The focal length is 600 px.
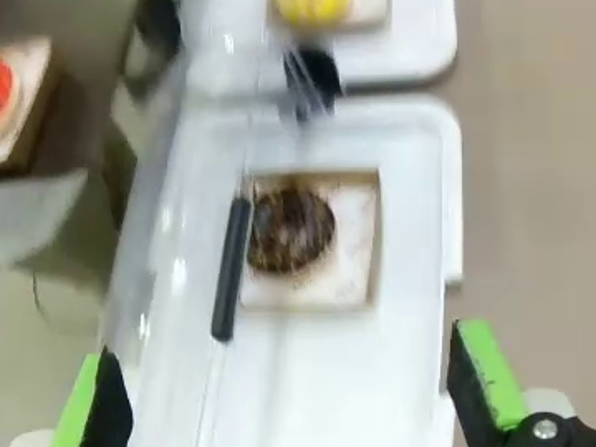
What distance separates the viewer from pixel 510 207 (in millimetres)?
546

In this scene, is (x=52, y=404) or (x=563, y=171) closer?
(x=563, y=171)

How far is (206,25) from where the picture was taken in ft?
1.616

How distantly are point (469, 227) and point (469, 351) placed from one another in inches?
16.91

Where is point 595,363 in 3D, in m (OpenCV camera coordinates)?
(0.261, 0.124, 0.472)

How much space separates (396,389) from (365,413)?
0.033m

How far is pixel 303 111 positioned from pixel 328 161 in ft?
0.183

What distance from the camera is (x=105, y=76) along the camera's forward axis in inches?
19.74

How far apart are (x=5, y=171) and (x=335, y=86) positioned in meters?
0.333

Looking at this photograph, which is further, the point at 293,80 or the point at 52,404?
the point at 52,404

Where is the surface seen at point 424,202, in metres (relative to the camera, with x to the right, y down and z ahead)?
(0.121, -0.018, 0.562)

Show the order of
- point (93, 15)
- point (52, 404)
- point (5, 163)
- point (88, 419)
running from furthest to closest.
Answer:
point (52, 404), point (93, 15), point (5, 163), point (88, 419)

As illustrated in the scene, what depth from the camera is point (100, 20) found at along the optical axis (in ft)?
1.741

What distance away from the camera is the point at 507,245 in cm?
53.3

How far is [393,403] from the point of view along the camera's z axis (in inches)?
19.64

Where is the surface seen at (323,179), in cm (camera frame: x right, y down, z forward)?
(2.5, -4.2, 58.3)

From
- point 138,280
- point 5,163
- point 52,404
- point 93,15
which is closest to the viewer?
point 5,163

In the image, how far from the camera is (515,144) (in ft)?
1.862

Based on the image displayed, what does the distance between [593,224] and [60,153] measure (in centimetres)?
48.8

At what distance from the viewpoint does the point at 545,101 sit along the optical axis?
57.5 centimetres

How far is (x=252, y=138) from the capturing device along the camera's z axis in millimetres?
631

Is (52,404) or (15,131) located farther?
(52,404)

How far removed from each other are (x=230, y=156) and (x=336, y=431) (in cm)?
30.5
